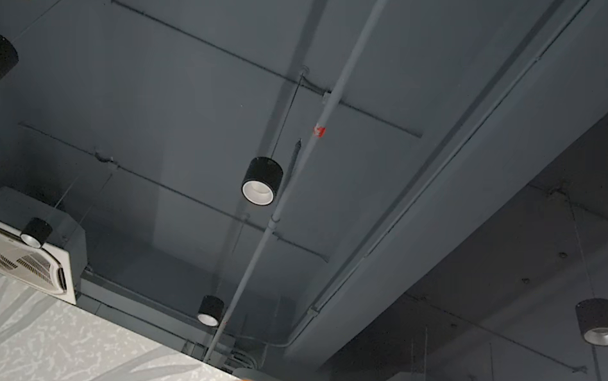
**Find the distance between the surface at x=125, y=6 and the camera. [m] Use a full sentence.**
In this image, the depth of the surface at x=125, y=6 is roughly 2.532 metres.

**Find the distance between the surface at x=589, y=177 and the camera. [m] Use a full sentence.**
In this image, the depth of the surface at x=589, y=177 is roughly 2.777 metres.

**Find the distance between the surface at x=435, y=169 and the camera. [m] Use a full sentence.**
In this image, the depth of the surface at x=435, y=169 is roughly 2.366 metres.

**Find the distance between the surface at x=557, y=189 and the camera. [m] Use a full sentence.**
In this image, the depth of the surface at x=557, y=189 is roughly 2.870 metres.

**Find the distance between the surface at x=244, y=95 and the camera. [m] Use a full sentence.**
In this image, the depth of the surface at x=244, y=95 is roughly 2.807 metres.

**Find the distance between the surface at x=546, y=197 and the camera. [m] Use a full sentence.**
In this image, the depth of the surface at x=546, y=197 is roughly 2.921 metres.

